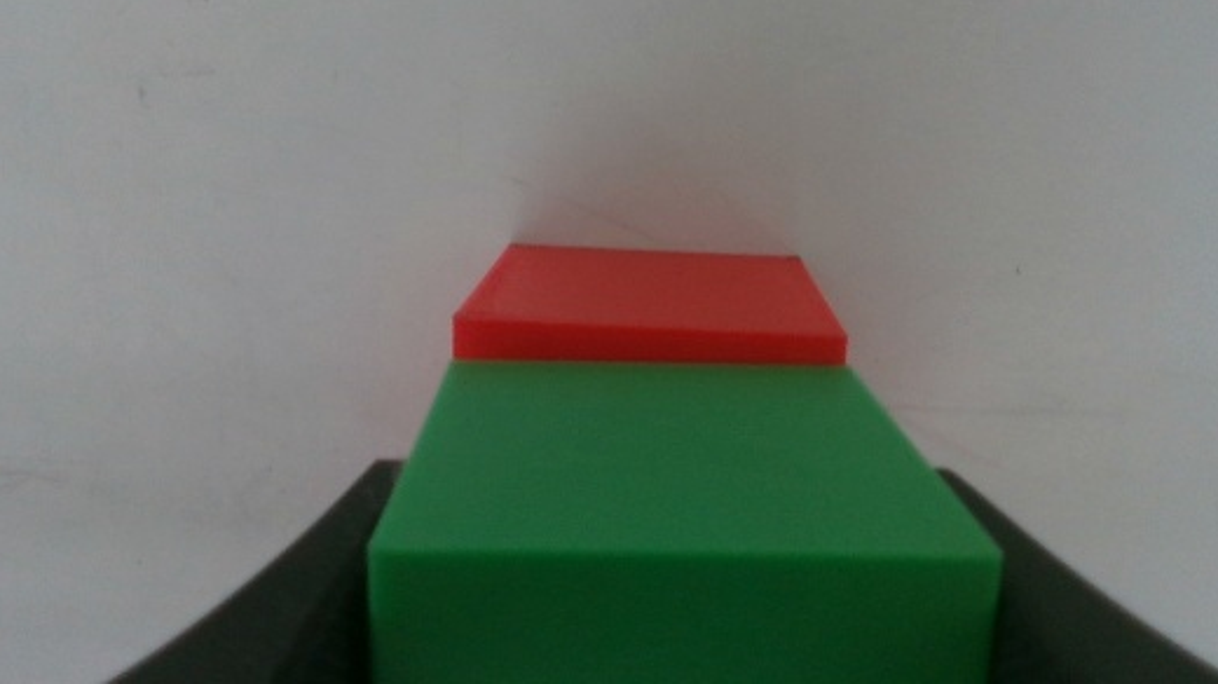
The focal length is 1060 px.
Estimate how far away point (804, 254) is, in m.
0.177
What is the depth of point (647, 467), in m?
0.109
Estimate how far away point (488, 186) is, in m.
0.179
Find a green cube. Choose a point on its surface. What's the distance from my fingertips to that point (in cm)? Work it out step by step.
Where the fingertips would meet: pixel (655, 544), depth: about 11.9 cm
Green cube: pixel (668, 523), depth: about 9.6 cm
Forward = object depth - fingertip depth = 9.6 - 11.9 = -2.3 cm
Right of the fingertips: about 0.0 cm
Down from the fingertips: about -0.8 cm
Total distance = sqrt(forward^2 + right^2 + down^2) = sqrt((-2.3)^2 + 0.0^2 + (-0.8)^2) = 2.4 cm
